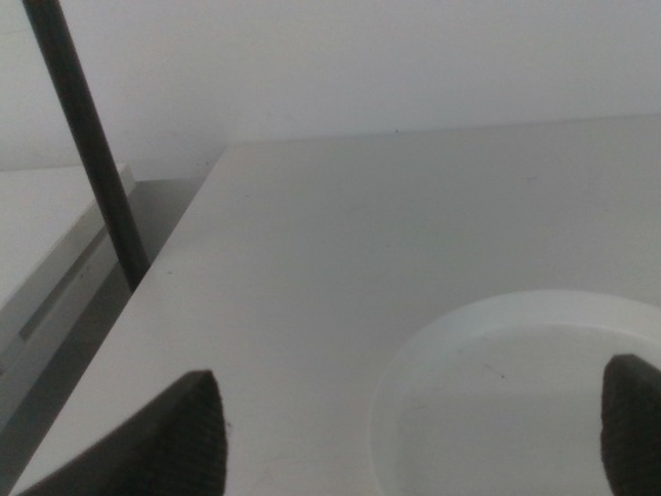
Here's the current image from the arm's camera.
Question: Is 0.2 m more than the distance from the fingertips to the dark rod? Answer yes or no.
Answer: No

